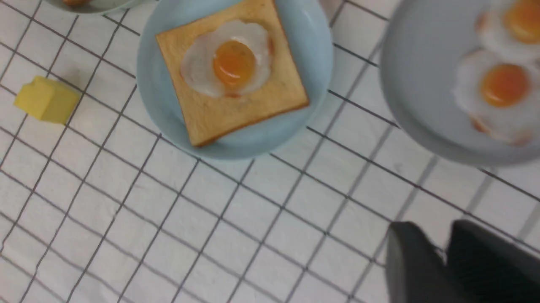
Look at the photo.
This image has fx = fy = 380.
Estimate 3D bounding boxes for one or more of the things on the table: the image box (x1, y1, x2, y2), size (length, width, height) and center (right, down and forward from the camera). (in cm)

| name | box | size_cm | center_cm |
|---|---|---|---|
| yellow block | [14, 76, 79, 124] | [4.1, 3.8, 3.6] | [-22.0, -5.3, 39.5] |

